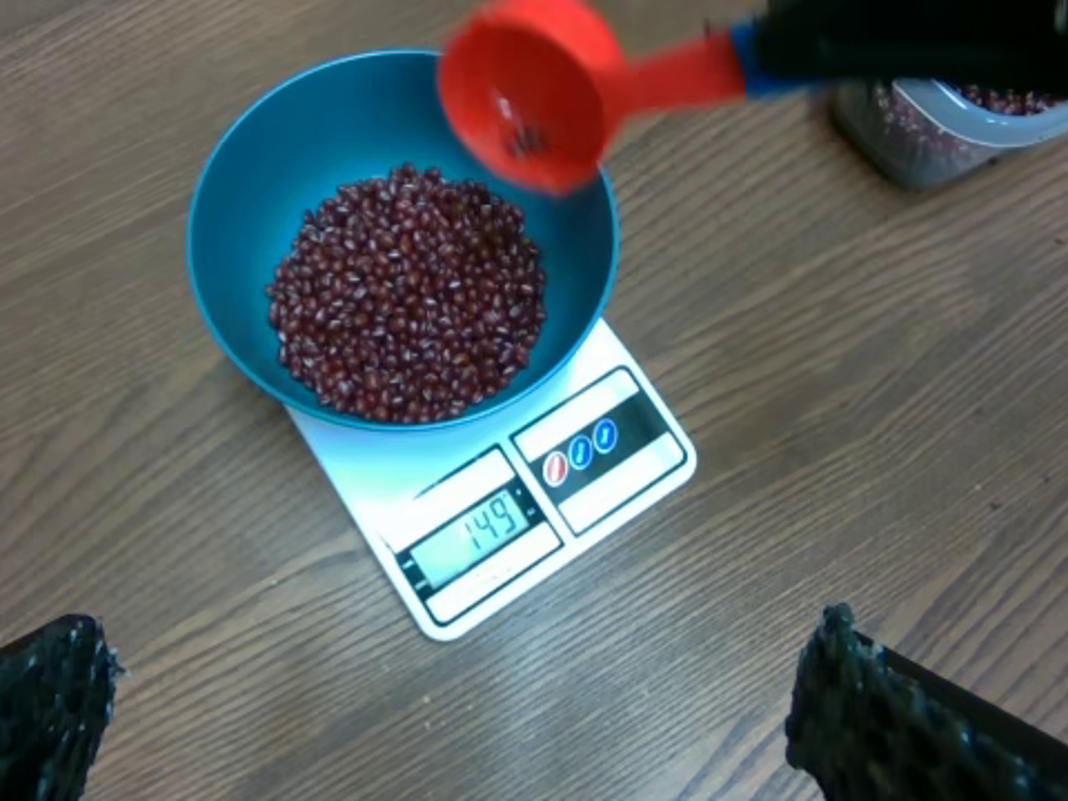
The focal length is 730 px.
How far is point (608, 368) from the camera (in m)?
0.349
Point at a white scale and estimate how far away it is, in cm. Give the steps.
Pixel: (483, 499)
Opposite edges: (362, 533), (632, 361)
Size in the image = √((632 - 362)² + (533 - 361)²) = 320 px
True size ≈ 15.1 cm
Distance = focal length × true size / size in the image = 730 × 15.1 / 320 = 34.4 cm
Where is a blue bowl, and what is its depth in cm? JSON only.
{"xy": [350, 121], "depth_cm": 32.8}
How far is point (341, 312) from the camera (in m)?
0.323
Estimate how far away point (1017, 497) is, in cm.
35.4
